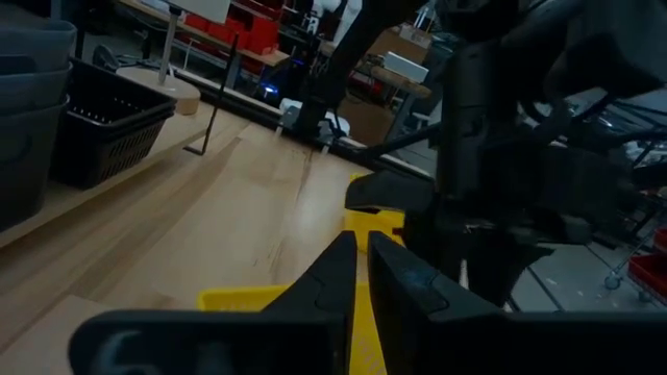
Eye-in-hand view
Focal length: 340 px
The gripper's remaining advance to be level with the yellow basket at (235,298) is 9.0 centimetres.
In my own camera frame, to point at the yellow basket at (235,298) I have to go down.
The sideways correction needed to align the end effector with the yellow basket at (235,298) is 7.8 centimetres left.
